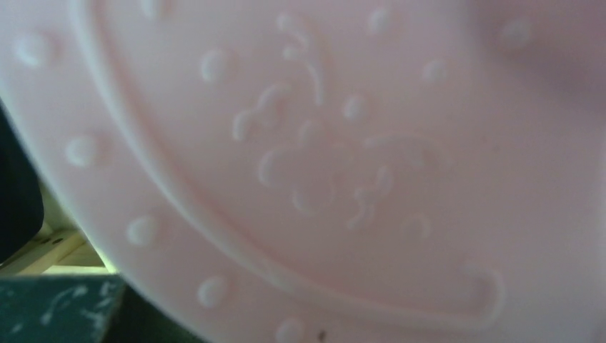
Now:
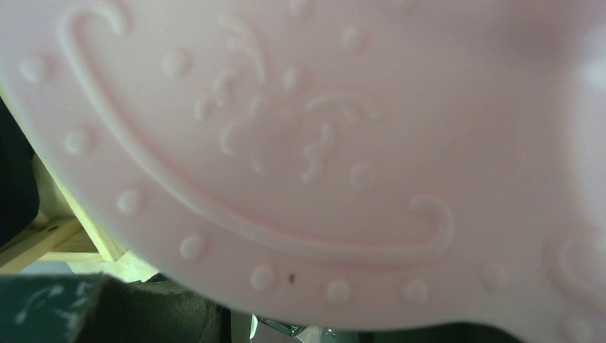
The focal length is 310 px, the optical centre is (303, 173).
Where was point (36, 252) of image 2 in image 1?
[41, 266]
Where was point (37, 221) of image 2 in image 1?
[42, 233]
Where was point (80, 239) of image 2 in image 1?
[85, 251]
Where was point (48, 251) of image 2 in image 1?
[53, 264]
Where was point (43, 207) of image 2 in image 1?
[48, 218]
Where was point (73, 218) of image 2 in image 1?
[78, 230]
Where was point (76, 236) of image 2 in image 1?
[81, 248]
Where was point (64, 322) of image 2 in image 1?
on the gripper
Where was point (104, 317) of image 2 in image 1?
on the gripper
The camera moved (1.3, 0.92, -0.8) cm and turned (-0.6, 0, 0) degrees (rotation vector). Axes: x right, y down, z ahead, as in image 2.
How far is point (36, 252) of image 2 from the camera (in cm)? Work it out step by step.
Same point in image 1: (41, 266)
Lens distortion: small
Without the rotation = (41, 266) rotated by (0.6, 0, 0) degrees = (42, 262)
Shift in y = 262 - 252 = 10 px
Pixels from centre = 262 - 173 = 89 px
Depth = (focal length * move down - pixels from centre * move ahead) / shift = (310 * 0.92 - 89 * (-0.8)) / 10 = (285.2 - (-71.2)) / 10 = 356.4 / 10 = 35.6 cm
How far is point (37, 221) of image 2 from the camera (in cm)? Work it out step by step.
Same point in image 1: (42, 233)
Lens distortion: small
Without the rotation = (42, 233) rotated by (0.6, 0, 0) degrees = (43, 230)
Shift in y = 230 - 221 = 9 px, too small to triangulate
Depth ≈ 40.7 cm
